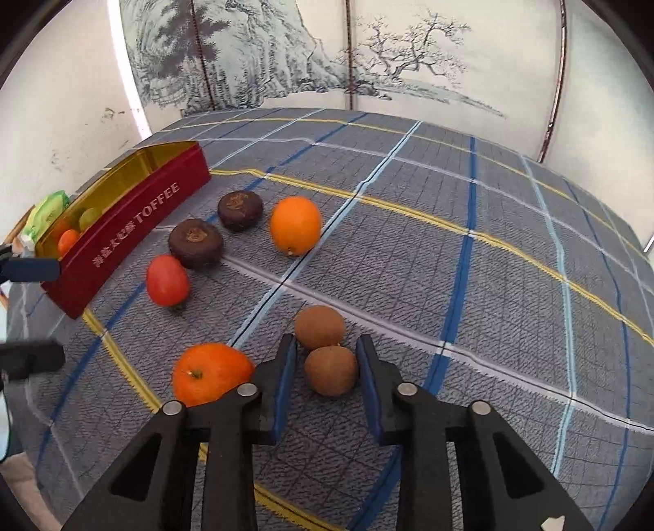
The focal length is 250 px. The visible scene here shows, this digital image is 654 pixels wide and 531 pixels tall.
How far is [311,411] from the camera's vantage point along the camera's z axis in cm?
10.9

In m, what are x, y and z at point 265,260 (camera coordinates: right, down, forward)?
(-0.042, -0.012, 0.173)

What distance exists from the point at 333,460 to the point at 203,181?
297mm

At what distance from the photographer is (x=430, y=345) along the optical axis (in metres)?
0.126

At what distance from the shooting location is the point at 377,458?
91mm

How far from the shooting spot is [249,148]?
321 millimetres

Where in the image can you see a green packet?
(49, 208)

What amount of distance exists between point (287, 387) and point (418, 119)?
2.029 ft

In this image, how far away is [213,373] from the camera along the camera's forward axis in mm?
90

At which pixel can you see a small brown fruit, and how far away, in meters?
(330, 371), 0.101 meters

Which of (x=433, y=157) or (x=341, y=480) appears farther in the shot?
(x=433, y=157)

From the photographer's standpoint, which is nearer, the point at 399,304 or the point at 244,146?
the point at 399,304

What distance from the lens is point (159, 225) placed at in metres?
0.216

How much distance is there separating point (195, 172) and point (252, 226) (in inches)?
4.91

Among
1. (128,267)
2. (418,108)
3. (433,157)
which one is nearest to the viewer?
(128,267)

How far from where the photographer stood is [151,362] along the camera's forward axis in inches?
4.89

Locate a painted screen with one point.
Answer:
[286, 61]

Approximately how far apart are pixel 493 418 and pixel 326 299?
0.365ft

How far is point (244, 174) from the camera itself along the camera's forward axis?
0.841 ft

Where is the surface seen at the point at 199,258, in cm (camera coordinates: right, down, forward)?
(-8.3, -1.3, 15.2)
